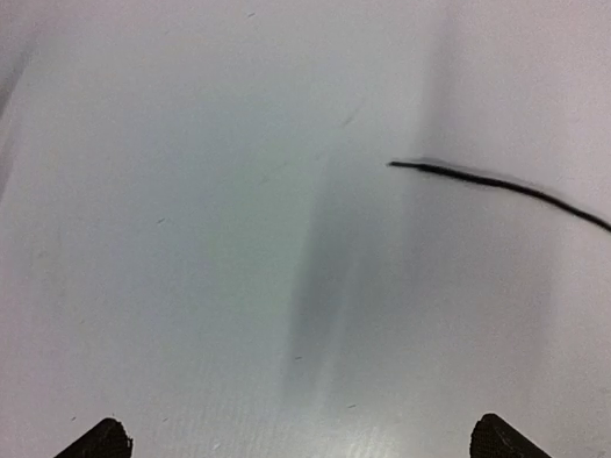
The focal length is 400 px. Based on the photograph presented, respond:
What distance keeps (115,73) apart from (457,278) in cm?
33.2

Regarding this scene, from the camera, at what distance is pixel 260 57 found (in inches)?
11.28

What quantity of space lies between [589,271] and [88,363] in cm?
34.6

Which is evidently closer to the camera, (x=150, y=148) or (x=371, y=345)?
(x=371, y=345)

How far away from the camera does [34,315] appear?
282 millimetres

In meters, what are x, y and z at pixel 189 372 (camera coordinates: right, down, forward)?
(-0.074, 0.092, 0.239)

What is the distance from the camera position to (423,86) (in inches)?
9.82

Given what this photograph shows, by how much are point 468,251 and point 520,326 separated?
2.10 inches

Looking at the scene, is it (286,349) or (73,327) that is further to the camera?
(73,327)

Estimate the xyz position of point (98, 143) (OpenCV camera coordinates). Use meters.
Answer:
(-0.177, -0.074, 0.307)

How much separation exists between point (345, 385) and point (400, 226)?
0.098 m

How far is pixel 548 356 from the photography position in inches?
7.55

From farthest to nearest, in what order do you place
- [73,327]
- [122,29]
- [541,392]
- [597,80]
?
[122,29] > [73,327] > [597,80] > [541,392]

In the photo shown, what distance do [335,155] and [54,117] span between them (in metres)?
0.288

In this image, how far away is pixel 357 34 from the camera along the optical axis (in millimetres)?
272

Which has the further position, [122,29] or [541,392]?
[122,29]

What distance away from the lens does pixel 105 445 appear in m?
0.079

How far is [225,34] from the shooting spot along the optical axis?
0.302 m

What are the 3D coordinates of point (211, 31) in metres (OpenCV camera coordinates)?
(-0.079, -0.168, 0.307)

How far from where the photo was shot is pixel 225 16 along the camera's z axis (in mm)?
308

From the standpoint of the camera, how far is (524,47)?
23.9 centimetres

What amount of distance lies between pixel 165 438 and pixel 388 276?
181mm

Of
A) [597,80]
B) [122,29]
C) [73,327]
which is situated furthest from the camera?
[122,29]
